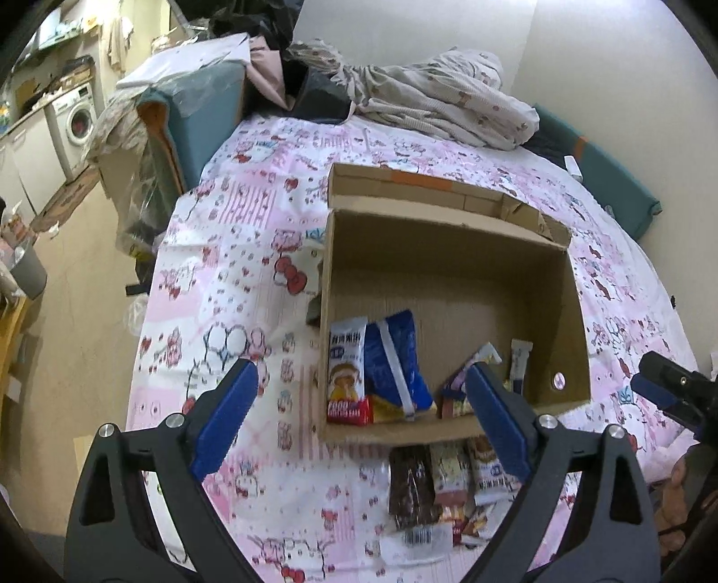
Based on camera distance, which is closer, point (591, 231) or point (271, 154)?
point (271, 154)

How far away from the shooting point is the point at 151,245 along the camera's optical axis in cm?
49.5

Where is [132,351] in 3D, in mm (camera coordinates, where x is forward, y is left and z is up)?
(664, 758, -212)

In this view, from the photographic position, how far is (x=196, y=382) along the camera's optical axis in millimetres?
246

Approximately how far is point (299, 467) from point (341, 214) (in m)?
0.23

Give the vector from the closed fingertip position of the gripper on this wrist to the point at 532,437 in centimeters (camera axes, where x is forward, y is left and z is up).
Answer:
(-7.1, -5.0, -0.9)

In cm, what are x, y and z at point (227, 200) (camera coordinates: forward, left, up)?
(41.7, 22.7, 14.8)

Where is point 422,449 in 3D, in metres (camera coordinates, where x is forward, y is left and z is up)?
(0.236, -0.061, -0.161)

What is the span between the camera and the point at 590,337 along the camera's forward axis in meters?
0.35

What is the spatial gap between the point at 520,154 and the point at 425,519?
1.24 meters

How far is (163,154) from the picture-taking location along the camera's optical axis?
1.077 feet

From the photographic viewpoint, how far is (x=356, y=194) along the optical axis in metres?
0.39

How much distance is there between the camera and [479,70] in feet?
2.70

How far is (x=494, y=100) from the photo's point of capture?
2.400ft

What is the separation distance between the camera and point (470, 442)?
0.24 meters

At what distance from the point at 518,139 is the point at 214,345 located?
1216 millimetres

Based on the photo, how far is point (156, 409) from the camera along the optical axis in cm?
22.0

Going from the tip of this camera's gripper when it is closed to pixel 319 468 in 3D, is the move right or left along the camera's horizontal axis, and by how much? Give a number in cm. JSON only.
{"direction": "left", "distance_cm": 3.9}

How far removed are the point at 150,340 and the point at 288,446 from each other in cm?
22.9

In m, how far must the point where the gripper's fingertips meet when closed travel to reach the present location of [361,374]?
0.13

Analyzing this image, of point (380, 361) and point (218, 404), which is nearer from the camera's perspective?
point (218, 404)

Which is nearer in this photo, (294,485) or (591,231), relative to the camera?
(294,485)

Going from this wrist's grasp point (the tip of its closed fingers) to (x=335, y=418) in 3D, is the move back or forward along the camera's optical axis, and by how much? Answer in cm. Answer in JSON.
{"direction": "forward", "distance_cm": 10.9}

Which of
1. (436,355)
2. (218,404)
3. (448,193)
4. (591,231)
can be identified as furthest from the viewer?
(591,231)

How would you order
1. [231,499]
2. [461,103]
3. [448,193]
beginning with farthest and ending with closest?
[461,103]
[448,193]
[231,499]

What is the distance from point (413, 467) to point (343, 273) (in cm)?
22.3

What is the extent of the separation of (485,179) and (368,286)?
0.54 meters
